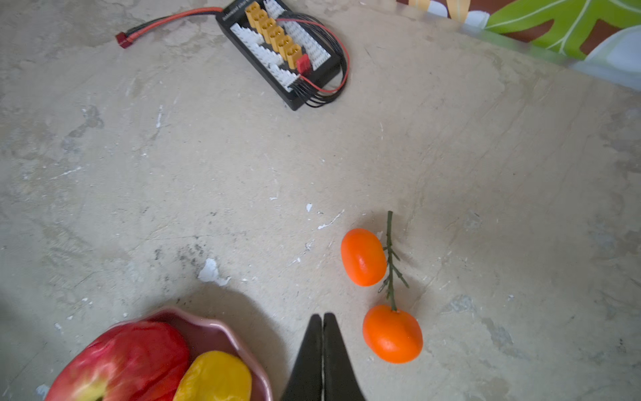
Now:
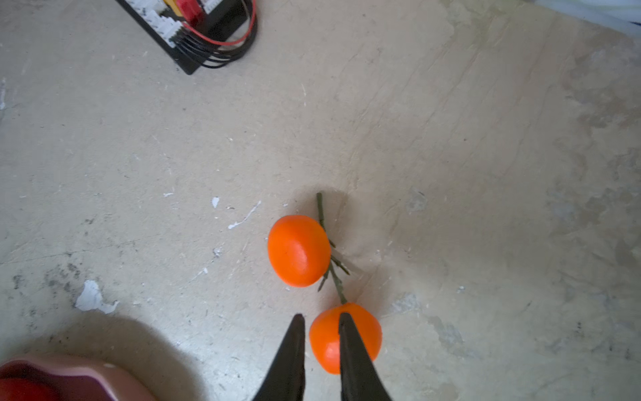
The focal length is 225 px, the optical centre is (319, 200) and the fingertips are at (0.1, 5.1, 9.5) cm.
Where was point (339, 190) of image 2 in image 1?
[407, 206]
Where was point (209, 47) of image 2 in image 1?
[314, 92]
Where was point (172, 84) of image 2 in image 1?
[280, 117]
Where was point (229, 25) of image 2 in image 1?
[327, 76]
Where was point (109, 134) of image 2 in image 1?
[232, 150]
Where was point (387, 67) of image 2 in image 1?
[449, 113]
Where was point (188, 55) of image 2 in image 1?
[301, 97]
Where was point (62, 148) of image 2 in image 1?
[197, 158]
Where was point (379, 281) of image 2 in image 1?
[440, 283]
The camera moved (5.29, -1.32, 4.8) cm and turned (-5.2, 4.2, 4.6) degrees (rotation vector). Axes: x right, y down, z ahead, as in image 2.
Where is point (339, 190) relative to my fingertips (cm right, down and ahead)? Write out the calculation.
In image 1: (407, 206)
Lens distortion: small
With the camera's turn undone = (407, 206) rotated by (5.2, -4.2, -4.6) degrees = (388, 179)
Parallax in x = 388 - 339 = 49 px
Pixels from centre = 388 - 319 = 69 px
Depth = (focal length · move right - pixels from centre · move ahead) / parallax = (225 · 5.29 - 69 · 4.8) / 49 = (1190.25 - 331.2) / 49 = 859.05 / 49 = 17.5 cm
Right of the camera = (x - centre x) · depth / focal length = (339 - 319) · 17.5 / 225 = 1.6 cm
Down from the camera = (y - centre y) · depth / focal length = (190 - 200) · 17.5 / 225 = -0.8 cm
Offset = (right, down, depth) - fingertips = (1.6, -0.8, 17.5) - (0.1, 5.1, 9.5) = (1.5, -5.9, 8.0) cm
Between the fingers? no
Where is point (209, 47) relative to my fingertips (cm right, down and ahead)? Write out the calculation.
In image 1: (314, 92)
Lens distortion: small
With the camera's turn undone = (314, 92) rotated by (5.2, -4.2, -4.6) degrees = (287, 66)
Parallax in x = 287 - 209 = 78 px
Pixels from centre = 287 - 319 = -32 px
Depth = (focal length · move right - pixels from centre · move ahead) / parallax = (225 · 5.29 - (-32) · 4.8) / 78 = (1190.25 - (-153.6)) / 78 = 1343.85 / 78 = 17.2 cm
Right of the camera ≈ -8.4 cm
Down from the camera ≈ -10.9 cm
Offset = (right, down, depth) - fingertips = (-8.4, -10.9, 17.2) - (0.1, 5.1, 9.5) = (-8.5, -16.0, 7.7) cm
Between the fingers? no
